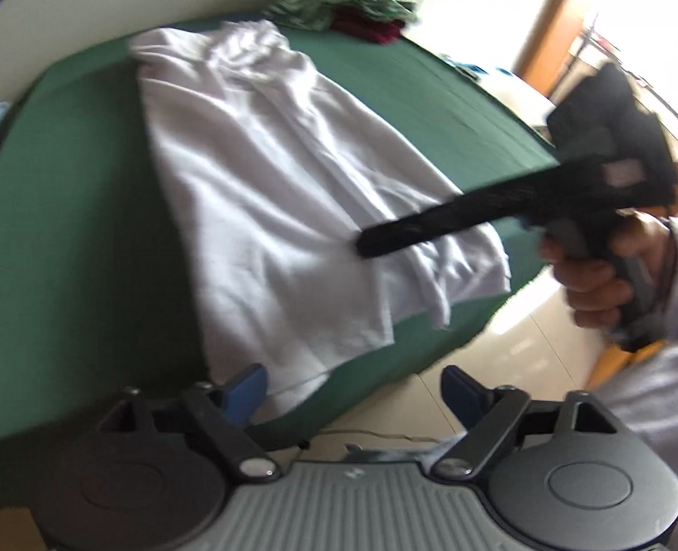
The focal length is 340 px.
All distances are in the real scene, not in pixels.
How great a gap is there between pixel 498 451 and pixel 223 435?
6.5 cm

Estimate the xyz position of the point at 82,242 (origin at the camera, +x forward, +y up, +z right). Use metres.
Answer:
(0.200, 0.027, -0.197)

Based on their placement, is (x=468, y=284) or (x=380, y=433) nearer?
(x=468, y=284)

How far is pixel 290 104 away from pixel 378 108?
122 millimetres

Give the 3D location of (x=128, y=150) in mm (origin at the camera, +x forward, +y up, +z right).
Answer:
(266, 124, -208)

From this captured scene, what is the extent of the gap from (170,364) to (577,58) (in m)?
2.224

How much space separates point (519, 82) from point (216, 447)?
5.092 ft

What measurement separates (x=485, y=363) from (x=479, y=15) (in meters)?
1.372

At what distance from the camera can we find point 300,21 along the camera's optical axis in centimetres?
56.3

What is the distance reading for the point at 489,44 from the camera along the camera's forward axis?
1075mm

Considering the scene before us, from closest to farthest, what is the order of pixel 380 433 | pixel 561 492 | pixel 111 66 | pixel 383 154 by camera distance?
pixel 561 492 → pixel 383 154 → pixel 111 66 → pixel 380 433

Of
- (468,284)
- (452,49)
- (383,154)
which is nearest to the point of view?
(468,284)

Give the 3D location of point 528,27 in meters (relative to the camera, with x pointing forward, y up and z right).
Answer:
(1.046, 1.178, 0.858)

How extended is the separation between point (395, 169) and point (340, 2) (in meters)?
0.570

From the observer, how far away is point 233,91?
1.081ft

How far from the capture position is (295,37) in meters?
0.519

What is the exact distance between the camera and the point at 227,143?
251 mm

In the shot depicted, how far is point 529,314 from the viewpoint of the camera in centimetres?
129.5

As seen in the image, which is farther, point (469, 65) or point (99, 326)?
point (469, 65)

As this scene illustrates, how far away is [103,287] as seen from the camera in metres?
0.184

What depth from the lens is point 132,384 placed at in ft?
0.514

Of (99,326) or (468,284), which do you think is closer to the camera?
(99,326)

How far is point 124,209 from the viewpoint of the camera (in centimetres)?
22.4
